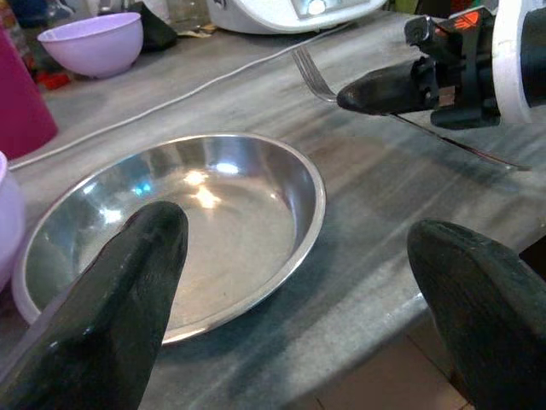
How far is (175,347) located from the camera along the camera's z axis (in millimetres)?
154

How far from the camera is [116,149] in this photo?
1.045 ft

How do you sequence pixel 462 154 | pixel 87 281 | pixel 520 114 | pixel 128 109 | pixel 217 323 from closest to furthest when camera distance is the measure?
pixel 87 281, pixel 217 323, pixel 520 114, pixel 462 154, pixel 128 109

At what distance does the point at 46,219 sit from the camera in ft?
0.624

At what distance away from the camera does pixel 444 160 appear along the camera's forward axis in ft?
0.770

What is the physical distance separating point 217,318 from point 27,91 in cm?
32.7

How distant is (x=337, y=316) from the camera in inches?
6.16

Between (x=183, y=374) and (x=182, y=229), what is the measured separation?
8.0 cm

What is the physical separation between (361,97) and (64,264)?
20.7 cm

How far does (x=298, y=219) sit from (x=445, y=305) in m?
0.120

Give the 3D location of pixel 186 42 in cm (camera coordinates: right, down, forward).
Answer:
(-15.2, -27.4, 59.6)

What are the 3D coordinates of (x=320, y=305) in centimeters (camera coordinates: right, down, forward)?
(2.1, 4.8, 16.2)

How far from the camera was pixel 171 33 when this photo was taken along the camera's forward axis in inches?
22.90

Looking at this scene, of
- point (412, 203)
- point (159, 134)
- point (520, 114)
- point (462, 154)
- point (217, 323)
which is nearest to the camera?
point (217, 323)

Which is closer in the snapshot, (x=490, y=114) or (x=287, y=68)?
(x=490, y=114)

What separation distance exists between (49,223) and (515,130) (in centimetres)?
31.1

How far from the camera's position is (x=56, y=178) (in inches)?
11.56

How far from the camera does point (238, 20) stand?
52.4 centimetres

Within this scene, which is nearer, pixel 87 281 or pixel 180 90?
pixel 87 281

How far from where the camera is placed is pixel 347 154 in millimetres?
257

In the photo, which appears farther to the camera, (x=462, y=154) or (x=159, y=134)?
(x=159, y=134)

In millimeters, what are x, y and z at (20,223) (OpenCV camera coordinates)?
(-129, 11, 174)

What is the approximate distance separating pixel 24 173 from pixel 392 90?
1.030 feet
